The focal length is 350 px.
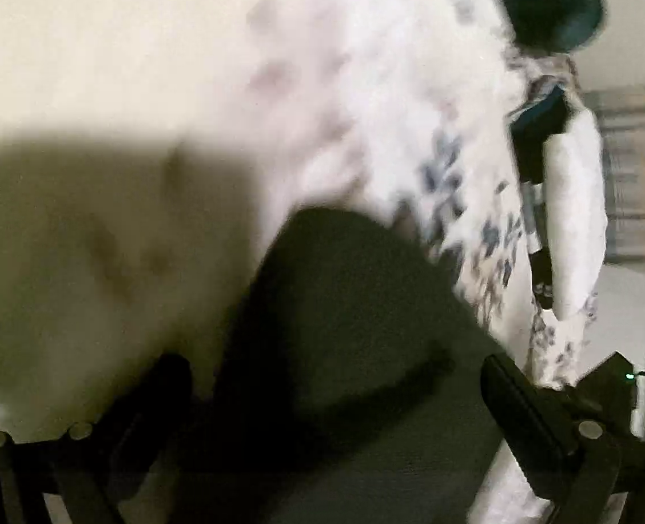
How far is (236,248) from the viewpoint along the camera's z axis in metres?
0.117

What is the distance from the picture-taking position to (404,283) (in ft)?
0.560

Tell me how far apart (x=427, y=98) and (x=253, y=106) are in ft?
0.451

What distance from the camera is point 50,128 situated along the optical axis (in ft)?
0.228

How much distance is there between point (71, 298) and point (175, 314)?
3.4 centimetres

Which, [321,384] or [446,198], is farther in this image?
[446,198]

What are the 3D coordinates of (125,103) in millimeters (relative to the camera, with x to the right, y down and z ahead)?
(-60, -47, 85)

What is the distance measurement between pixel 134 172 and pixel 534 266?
18.67 inches

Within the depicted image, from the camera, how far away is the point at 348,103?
0.153m

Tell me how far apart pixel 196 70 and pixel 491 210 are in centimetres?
27.0

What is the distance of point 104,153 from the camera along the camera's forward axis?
3.26 inches

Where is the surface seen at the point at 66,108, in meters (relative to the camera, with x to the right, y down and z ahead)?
(-0.073, -0.043, 0.072)

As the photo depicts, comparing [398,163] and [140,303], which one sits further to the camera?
[398,163]

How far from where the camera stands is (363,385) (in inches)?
5.59

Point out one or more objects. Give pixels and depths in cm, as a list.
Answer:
- dark garment (332, 351): 13.6 cm

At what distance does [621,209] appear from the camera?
1132 millimetres

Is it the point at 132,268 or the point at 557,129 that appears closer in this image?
the point at 132,268

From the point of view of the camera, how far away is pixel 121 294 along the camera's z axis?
0.293ft
